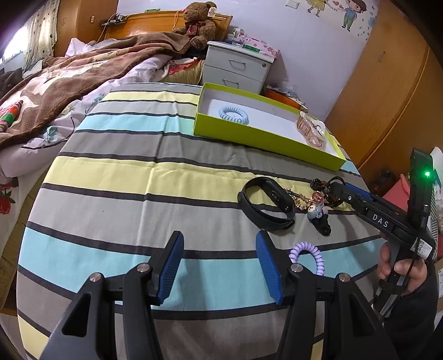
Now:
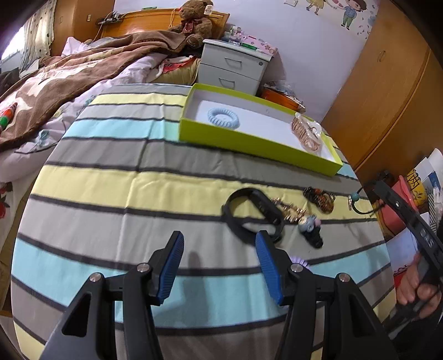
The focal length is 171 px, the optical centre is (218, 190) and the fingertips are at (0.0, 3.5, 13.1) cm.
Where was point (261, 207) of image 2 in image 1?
[274, 195]
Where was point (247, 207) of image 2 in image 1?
[260, 195]
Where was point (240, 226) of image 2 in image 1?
[256, 211]
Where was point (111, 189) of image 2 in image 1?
[130, 177]
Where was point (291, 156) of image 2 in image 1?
[298, 151]
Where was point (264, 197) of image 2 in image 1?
[276, 186]
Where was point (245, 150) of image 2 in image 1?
[256, 145]
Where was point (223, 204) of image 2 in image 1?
[239, 192]
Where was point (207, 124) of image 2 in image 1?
[221, 119]
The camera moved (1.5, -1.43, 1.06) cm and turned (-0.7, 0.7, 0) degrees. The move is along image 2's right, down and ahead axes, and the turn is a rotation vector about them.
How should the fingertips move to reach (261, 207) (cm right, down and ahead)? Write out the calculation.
Same point in image 1: (274, 195)
Lens distortion: small
Corrected for the turn = (274, 195) rotated by (0.7, -0.7, 0) degrees = (272, 193)
Shift in y = 193 − 207 = -14 px
Pixels from centre = 193 − 190 = 3 px
Depth = (focal length × move down − pixels from centre × move ahead) / shift = (171 × (-1.43) − 3 × 1.06) / (-14) = (-244.53 − 3.18) / (-14) = -247.71 / (-14) = 17.7 cm
Right of the camera = (x − centre x) × depth / focal length = (261 − 218) × 17.7 / 171 = 4.5 cm
Down from the camera = (y − centre y) × depth / focal length = (207 − 190) × 17.7 / 171 = 1.8 cm
Offset = (right, down, depth) − fingertips = (4.5, 1.8, 17.7) − (0.0, 3.5, 13.1) = (4.5, -1.7, 4.6) cm
Would closing now pinch that exact spot? no
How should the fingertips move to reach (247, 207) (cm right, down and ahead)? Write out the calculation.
Same point in image 1: (260, 195)
Lens distortion: small
Corrected for the turn = (260, 195) rotated by (0.7, -0.7, 0) degrees = (258, 193)
Shift in y = 193 − 207 = -14 px
Pixels from centre = 193 − 190 = 3 px
Depth = (focal length × move down − pixels from centre × move ahead) / shift = (171 × (-1.43) − 3 × 1.06) / (-14) = (-244.53 − 3.18) / (-14) = -247.71 / (-14) = 17.7 cm
Right of the camera = (x − centre x) × depth / focal length = (247 − 218) × 17.7 / 171 = 3.0 cm
Down from the camera = (y − centre y) × depth / focal length = (207 − 190) × 17.7 / 171 = 1.8 cm
Offset = (right, down, depth) − fingertips = (3.0, 1.8, 17.7) − (0.0, 3.5, 13.1) = (3.0, -1.7, 4.6) cm
Would closing now pinch that exact spot? no
